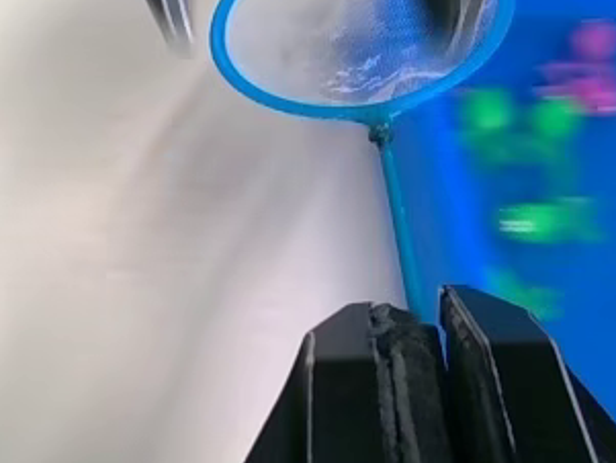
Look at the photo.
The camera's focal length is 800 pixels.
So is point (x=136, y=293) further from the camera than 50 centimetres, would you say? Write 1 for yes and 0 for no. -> 0
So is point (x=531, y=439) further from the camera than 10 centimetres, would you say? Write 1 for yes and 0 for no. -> 0
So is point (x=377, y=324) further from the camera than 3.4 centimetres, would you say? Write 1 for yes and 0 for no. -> 1
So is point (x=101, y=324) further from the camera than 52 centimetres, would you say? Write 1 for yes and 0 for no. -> 0
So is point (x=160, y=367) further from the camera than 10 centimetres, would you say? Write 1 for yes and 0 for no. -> 1
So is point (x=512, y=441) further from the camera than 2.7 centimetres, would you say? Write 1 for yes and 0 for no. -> 1
